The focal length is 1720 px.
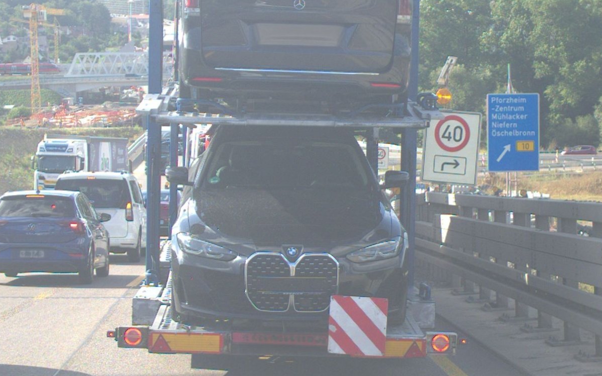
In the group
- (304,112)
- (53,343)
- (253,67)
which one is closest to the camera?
(253,67)

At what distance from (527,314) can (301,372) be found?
572cm

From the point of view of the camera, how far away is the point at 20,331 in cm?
1753

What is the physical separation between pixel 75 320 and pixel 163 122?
19.7 ft

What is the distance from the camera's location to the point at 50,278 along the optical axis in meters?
27.3

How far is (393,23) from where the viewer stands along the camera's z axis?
12949 mm

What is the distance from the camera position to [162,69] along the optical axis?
1593 cm

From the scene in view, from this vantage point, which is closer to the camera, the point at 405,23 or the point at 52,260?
the point at 405,23

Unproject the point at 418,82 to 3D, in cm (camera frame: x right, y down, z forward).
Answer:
(89, -80, 1308)

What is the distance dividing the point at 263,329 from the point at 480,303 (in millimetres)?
7177

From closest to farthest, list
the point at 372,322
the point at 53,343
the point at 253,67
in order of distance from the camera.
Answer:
the point at 372,322 → the point at 253,67 → the point at 53,343

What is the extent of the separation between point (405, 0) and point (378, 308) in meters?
2.34

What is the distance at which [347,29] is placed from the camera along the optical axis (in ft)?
42.6

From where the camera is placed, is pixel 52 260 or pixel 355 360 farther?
pixel 52 260

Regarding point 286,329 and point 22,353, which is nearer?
point 286,329

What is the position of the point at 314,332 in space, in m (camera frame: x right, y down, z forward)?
(0.11, 1.17, 14.00)

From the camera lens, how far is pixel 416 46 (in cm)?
1282

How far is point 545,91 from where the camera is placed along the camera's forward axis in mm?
66407

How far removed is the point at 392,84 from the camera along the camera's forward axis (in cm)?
1310

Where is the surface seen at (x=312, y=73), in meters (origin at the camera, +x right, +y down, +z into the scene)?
(0.08, -0.86, 13.05)

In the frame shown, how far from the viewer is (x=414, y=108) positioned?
44.4 ft

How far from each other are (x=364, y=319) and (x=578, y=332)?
5.01m

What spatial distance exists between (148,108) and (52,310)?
7694 millimetres
